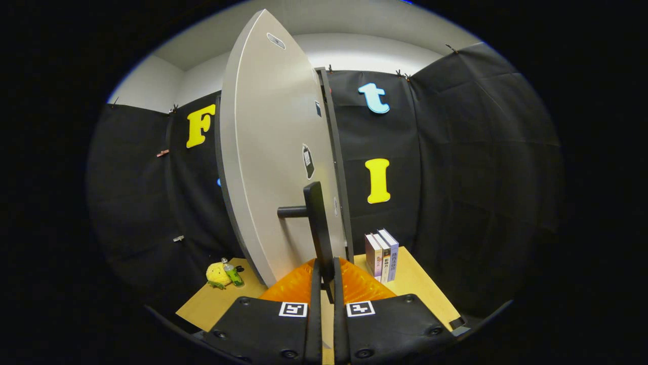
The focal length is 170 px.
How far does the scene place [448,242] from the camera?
0.696 meters

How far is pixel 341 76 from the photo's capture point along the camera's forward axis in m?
0.720

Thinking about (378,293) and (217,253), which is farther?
(217,253)

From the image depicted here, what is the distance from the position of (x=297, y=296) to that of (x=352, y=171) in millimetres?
787

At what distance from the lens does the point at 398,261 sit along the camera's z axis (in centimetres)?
65.5

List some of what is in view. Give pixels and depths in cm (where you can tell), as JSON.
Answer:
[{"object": "small green bottle", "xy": [233, 274], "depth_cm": 57.4}, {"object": "light wooden table", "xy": [420, 289], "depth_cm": 42.9}, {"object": "black bar handle", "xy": [316, 223]}, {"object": "grey shoe cabinet door", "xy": [273, 152]}]

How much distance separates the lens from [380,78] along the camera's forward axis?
724mm

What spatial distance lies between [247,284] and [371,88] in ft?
4.450

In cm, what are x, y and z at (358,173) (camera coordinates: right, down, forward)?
(15.9, -9.3, 83.3)

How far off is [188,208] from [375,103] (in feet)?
4.342

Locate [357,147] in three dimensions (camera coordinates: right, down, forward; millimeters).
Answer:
(155, -240, 809)

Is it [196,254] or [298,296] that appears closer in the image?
[298,296]

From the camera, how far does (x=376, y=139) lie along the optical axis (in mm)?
800

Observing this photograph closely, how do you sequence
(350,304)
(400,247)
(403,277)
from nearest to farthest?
(350,304)
(403,277)
(400,247)

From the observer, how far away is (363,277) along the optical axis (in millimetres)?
97

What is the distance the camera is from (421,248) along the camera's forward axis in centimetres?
91.2

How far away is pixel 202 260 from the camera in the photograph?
805mm

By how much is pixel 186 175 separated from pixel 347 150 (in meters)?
1.004
